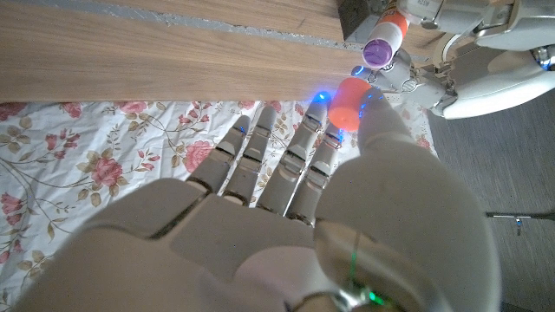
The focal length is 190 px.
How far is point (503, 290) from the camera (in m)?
1.478
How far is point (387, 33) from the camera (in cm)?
16.4
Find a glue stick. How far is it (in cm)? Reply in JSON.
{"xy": [388, 33], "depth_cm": 16.4}
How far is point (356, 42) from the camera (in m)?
0.334
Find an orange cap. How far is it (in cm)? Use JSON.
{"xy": [343, 111], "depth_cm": 12.9}
